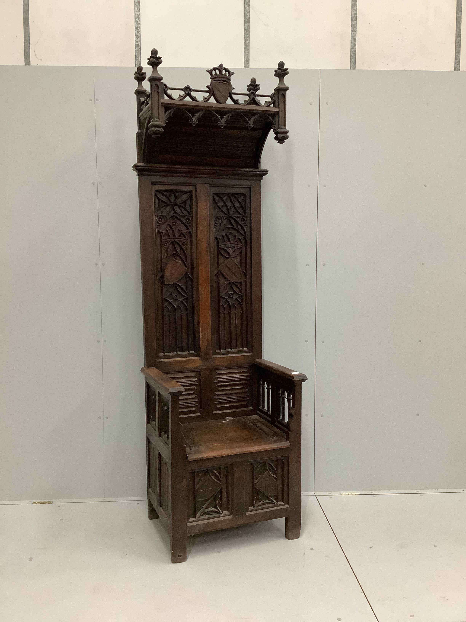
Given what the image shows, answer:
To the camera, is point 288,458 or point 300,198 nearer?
point 288,458

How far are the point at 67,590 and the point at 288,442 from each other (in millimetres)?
1240

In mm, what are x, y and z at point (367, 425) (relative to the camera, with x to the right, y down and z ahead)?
(884, 748, 3188)

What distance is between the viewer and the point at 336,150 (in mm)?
3066

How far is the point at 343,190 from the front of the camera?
3090 millimetres

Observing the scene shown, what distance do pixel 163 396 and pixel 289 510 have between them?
0.92 m

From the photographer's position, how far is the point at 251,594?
7.09ft

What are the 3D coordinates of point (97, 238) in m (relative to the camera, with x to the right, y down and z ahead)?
(-0.83, -0.44, 2.97)

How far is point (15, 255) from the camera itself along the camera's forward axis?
2.94 metres

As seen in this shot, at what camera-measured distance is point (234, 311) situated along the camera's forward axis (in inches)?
116

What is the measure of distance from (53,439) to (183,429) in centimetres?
89

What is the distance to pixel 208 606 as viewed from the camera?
2.08 m

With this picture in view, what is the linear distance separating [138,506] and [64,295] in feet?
4.51

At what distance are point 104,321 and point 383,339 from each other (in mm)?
1791

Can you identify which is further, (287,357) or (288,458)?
(287,357)

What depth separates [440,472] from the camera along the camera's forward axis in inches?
127

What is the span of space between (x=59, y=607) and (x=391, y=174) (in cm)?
295

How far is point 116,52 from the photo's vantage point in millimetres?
2980

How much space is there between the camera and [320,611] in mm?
2049

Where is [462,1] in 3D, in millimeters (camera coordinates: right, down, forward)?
(1482, -1999, 3139)
